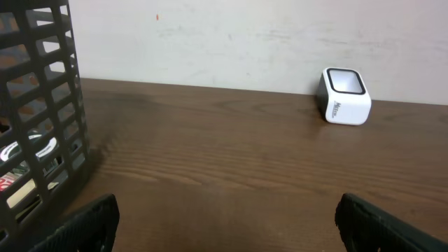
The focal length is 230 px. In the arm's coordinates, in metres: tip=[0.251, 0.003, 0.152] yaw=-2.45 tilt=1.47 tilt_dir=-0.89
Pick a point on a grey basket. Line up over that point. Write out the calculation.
Grey basket: at (44, 140)
Where the gripper would land: below the image
Gap right in the image ≈ -0.168 m
Gap up in the image ≈ 0.112 m
Image right, in the arm's axes = (cos(yaw), sin(yaw)) = (cos(-2.45), sin(-2.45)) = (-0.770, -0.638)
Image up, in the arm's axes = (-sin(yaw), cos(yaw)) = (0.638, -0.770)
Move = gap right * image right + gap up * image up = -0.168 * (-0.770, -0.638) + 0.112 * (0.638, -0.770) = (0.201, 0.021) m
Goal = tip + move = (0.251, 0.003) + (0.201, 0.021) = (0.452, 0.024) m
Distance to move = sqrt(0.201^2 + 0.021^2) = 0.202 m
Lined up before moving (within 0.02 m)? 0.202 >= 0.02, so no
